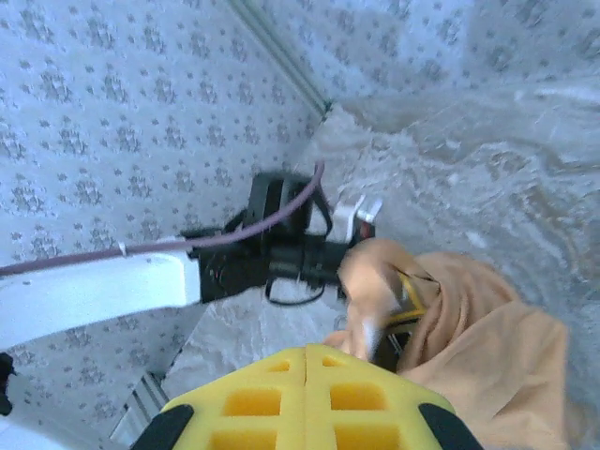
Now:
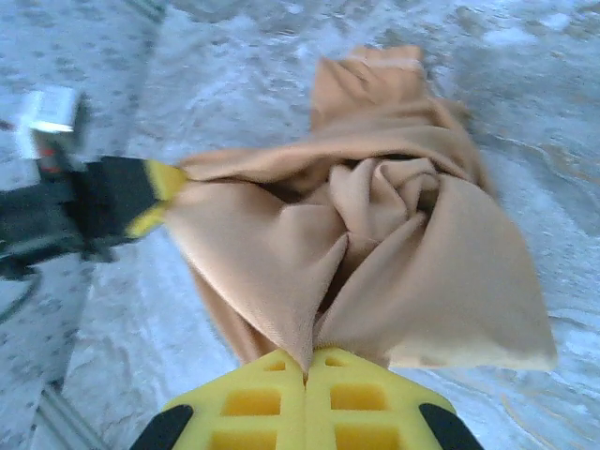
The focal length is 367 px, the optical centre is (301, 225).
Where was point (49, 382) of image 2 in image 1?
[149, 373]
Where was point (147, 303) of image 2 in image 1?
[265, 335]
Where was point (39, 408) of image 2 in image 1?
[135, 391]
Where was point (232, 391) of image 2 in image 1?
on the gripper
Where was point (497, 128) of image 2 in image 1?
out of view
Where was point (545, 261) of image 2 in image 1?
out of view
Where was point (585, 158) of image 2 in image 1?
out of view
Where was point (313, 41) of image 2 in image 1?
[464, 175]
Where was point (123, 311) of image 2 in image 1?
[240, 335]
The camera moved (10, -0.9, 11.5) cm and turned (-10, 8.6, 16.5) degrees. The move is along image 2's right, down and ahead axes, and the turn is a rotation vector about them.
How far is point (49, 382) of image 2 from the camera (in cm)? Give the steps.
Match in image 1: (149, 373)
Lens distortion: small
Without the rotation = (149, 373) rotated by (10, -8.6, -16.5) degrees = (134, 355)
Shift in x = 134 - 49 = 85 px
Pixels from centre = 134 - 301 = -167 px
Depth = (focal length * move right - pixels from centre * move ahead) / shift = (367 * 10 - (-167) * 11.5) / 85 = (3670 - (-1920.5)) / 85 = 5590.5 / 85 = 65.8 cm
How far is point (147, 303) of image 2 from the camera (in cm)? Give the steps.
Match in image 1: (265, 335)
Lens distortion: small
Without the rotation = (265, 335) rotated by (10, -8.6, -16.5) degrees = (235, 284)
Shift in x = 235 - 147 = 88 px
Pixels from centre = 235 - 301 = -66 px
Depth = (focal length * move right - pixels from centre * move ahead) / shift = (367 * 10 - (-66) * 11.5) / 88 = (3670 - (-759)) / 88 = 4429 / 88 = 50.3 cm
